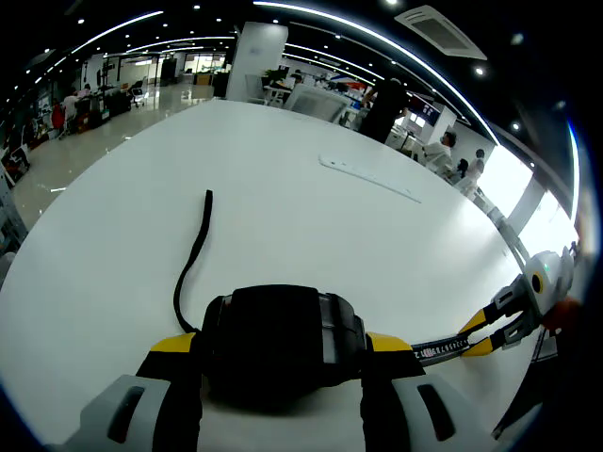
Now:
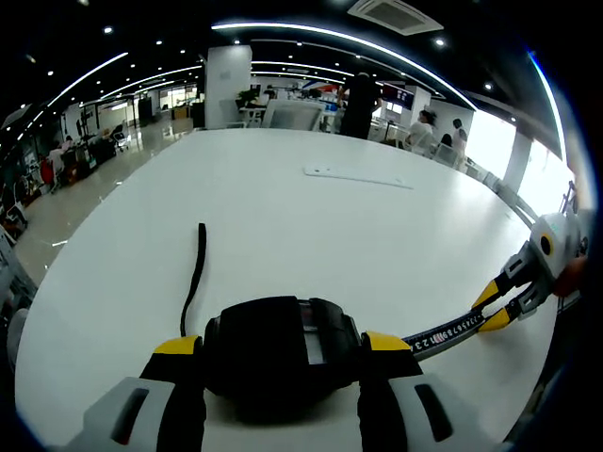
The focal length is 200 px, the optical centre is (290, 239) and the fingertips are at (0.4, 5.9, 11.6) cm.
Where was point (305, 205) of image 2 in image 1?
[316, 195]
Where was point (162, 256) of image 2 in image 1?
[164, 218]
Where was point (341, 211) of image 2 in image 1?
[349, 208]
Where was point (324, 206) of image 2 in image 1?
[334, 200]
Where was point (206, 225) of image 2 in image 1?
[214, 193]
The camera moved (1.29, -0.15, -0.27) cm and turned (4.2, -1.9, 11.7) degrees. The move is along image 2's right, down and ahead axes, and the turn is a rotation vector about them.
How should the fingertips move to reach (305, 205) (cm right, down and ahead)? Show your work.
Same point in image 1: (316, 195)
Lens distortion: small
Corrected for the turn = (316, 195) rotated by (-4.2, 1.9, -11.7) degrees = (314, 205)
Disparity in x = 314 - 305 = 9 px, too small to triangulate
Depth by eye ~ 30.1 cm
Right of the camera = (x - centre x) * depth / focal length = (305 - 290) * 30.1 / 200 = 2.3 cm
Down from the camera = (y - centre y) * depth / focal length = (205 - 239) * 30.1 / 200 = -5.1 cm
From the fingertips = (right, down, depth) - fingertips = (2.3, -5.1, 30.1) - (0.4, 5.9, 11.6) = (1.9, -11.0, 18.5) cm
If I closed now, would that point be between the fingertips? no
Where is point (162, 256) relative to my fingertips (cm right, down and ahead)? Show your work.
Same point in image 1: (164, 218)
Lens distortion: too large to triangulate
Depth by eye ~ 20.4 cm
Right of the camera ~ -15.3 cm
Down from the camera ~ 2.1 cm
From the fingertips = (right, down, depth) - fingertips = (-15.3, 2.1, 20.4) - (0.4, 5.9, 11.6) = (-15.7, -3.8, 8.8) cm
If I closed now, would that point be between the fingertips? no
